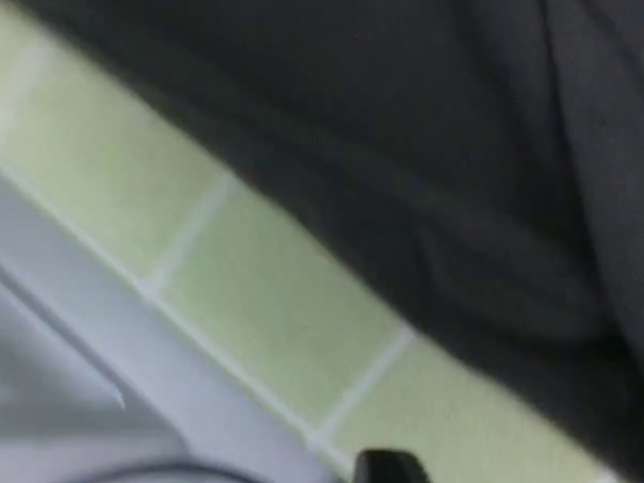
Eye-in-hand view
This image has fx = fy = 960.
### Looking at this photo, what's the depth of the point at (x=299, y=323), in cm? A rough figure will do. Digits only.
21

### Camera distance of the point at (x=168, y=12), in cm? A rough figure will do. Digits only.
20

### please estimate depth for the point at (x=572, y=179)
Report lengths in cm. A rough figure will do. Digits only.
19

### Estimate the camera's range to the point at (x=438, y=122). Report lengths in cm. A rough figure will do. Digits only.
19

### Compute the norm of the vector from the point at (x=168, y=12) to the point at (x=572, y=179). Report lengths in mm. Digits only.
87

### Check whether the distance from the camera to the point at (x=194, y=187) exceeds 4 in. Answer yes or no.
Yes

